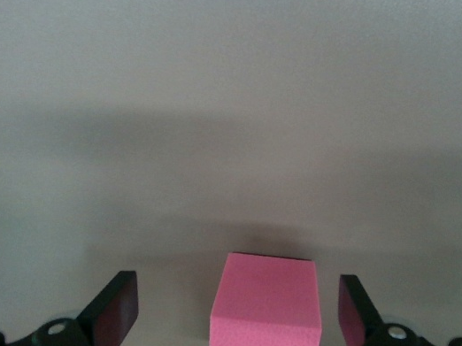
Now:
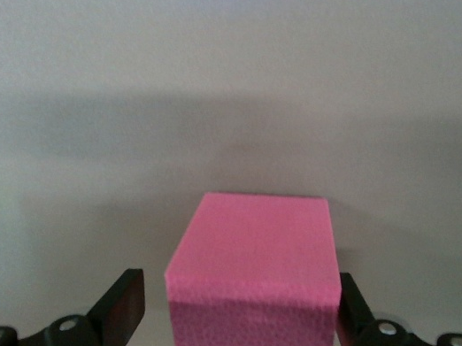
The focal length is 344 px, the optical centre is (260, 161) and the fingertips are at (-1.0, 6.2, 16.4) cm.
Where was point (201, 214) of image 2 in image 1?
[228, 270]
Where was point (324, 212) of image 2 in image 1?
[312, 272]
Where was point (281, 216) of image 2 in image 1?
[283, 274]
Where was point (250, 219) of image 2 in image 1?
[262, 277]
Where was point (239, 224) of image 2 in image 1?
[254, 281]
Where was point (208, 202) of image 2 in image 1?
[231, 261]
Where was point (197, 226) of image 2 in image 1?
[226, 281]
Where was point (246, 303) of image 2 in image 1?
[261, 340]
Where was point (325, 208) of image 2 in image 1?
[313, 268]
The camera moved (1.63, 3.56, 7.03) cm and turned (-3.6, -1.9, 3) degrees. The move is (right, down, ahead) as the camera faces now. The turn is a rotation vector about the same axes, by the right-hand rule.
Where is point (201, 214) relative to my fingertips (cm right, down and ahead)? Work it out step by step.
In image 1: (228, 270)
Lens distortion: small
Corrected for the turn = (228, 270) rotated by (3.6, 1.9, -3) degrees = (245, 248)
Parallax in x = 245 - 201 = 44 px
Pixels from centre = 245 - 260 = -15 px
Depth = (focal length * move right - pixels from centre * move ahead) / parallax = (344 * 1.63 - (-15) * 7.03) / 44 = (560.72 - (-105.45)) / 44 = 666.17 / 44 = 15.1 cm
Right of the camera = (x - centre x) * depth / focal length = (201 - 260) * 15.1 / 344 = -2.6 cm
Down from the camera = (y - centre y) * depth / focal length = (214 - 161) * 15.1 / 344 = 2.3 cm
Offset = (right, down, depth) - fingertips = (-2.6, 2.3, 15.1) - (-1.0, 6.2, 16.4) = (-1.6, -3.9, -1.3) cm
Is that point where the fingertips would close? no
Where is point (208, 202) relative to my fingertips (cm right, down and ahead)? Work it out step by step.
In image 1: (231, 261)
Lens distortion: small
Corrected for the turn = (231, 261) rotated by (3.6, 1.9, -3) degrees = (247, 239)
Parallax in x = 247 - 208 = 39 px
Pixels from centre = 247 - 260 = -13 px
Depth = (focal length * move right - pixels from centre * move ahead) / parallax = (344 * 1.63 - (-13) * 7.03) / 39 = (560.72 - (-91.39)) / 39 = 652.11 / 39 = 16.7 cm
Right of the camera = (x - centre x) * depth / focal length = (208 - 260) * 16.7 / 344 = -2.5 cm
Down from the camera = (y - centre y) * depth / focal length = (202 - 161) * 16.7 / 344 = 2.0 cm
Offset = (right, down, depth) - fingertips = (-2.5, 2.0, 16.7) - (-1.0, 6.2, 16.4) = (-1.5, -4.2, 0.3) cm
Is that point where the fingertips would close? no
